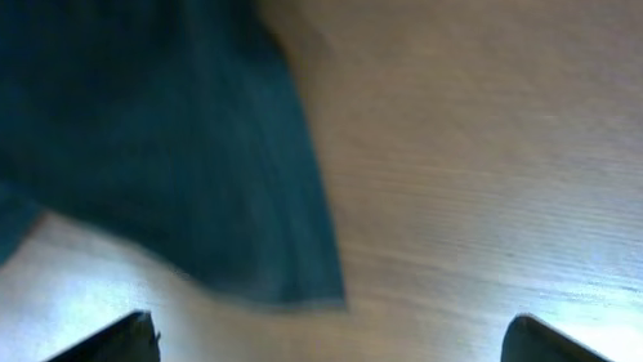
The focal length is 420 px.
Query: Range to pixel <468, 80>? Roughly is fine.
Result: ~166 mm
Query: Pixel <71, 263> — depth? Roughly is fine.
Result: ~244 mm
Query: Of pixel <431, 95> and pixel <52, 190>, which sits deeper in the scene?
Result: Pixel <52, 190>
Query: Camera-to-pixel <552, 354> range? Roughly is fine.
Result: ~74 mm
Query: Could you estimate how far pixel <200, 326> is from the camera? Roughly is fine.
Result: ~229 mm
Query: how far away is pixel <568, 282> from the camera in this shot
Roughly is fine.
Result: ~173 mm
Query: Tell me how far it is between pixel <468, 80> and pixel <568, 282>. Roughly is fine.
Result: ~95 mm
Query: Length of the straight line joining pixel <52, 190> and pixel <71, 263>? Roughly is fine.
Result: ~44 mm
